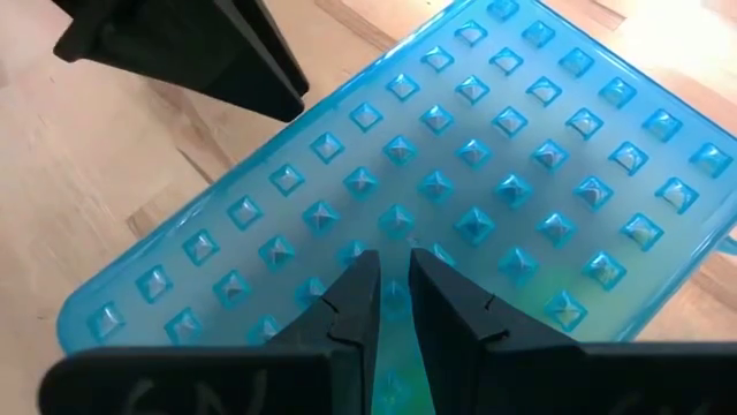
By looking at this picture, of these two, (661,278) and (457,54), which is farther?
(457,54)

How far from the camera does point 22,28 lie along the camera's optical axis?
0.233m

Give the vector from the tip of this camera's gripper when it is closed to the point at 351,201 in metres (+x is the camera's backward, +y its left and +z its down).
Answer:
(-0.010, 0.016, -0.021)

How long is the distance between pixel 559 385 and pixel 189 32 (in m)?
0.137

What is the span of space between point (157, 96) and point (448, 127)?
174mm

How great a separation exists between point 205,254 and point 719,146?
16.8cm

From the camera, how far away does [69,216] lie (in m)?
0.191

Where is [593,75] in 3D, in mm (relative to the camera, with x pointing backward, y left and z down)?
(-128, -78, -45)

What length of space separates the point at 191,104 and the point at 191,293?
133mm

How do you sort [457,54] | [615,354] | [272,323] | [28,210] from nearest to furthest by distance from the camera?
[615,354], [272,323], [457,54], [28,210]

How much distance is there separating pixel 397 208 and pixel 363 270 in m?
0.033

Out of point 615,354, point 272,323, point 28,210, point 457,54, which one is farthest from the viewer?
point 28,210

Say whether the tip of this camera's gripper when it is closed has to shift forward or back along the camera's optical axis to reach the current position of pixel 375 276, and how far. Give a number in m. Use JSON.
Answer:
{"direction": "back", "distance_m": 0.023}

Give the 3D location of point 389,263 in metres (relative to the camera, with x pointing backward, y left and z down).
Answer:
(-0.113, -0.006, 0.017)

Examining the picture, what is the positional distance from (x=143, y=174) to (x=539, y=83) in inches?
7.51

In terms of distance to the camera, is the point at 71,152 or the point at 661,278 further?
the point at 71,152

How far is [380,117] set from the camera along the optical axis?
12.6 centimetres

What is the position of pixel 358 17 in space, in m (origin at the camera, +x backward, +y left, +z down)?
(-0.220, 0.006, -0.112)

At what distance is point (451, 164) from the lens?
0.121 meters

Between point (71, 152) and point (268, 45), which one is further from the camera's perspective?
point (71, 152)

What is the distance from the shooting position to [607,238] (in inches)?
4.47

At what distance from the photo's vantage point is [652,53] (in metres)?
0.201

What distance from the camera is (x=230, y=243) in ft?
0.386

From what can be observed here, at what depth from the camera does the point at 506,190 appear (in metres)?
0.118

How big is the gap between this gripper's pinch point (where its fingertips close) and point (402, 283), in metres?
0.004

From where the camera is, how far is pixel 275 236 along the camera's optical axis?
117mm

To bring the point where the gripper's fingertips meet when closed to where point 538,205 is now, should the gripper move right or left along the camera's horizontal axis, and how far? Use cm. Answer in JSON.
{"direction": "right", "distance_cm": 4.2}
